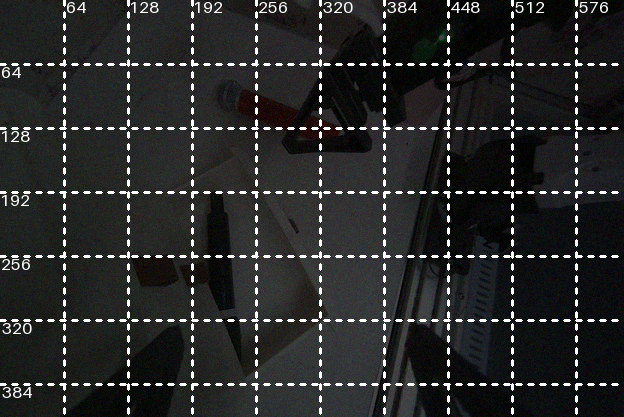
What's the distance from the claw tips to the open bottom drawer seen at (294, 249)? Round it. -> 21 cm.
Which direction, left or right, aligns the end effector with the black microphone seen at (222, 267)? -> Left.
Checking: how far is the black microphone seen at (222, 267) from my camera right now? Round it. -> 33 cm.
